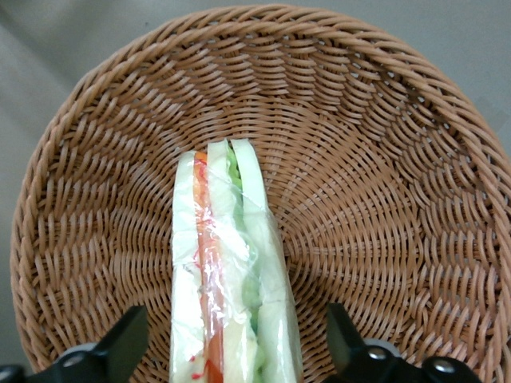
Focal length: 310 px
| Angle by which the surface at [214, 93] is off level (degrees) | 55 |
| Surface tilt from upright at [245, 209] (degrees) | 46 |
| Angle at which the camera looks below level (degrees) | 84 |
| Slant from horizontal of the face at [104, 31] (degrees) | 0 |
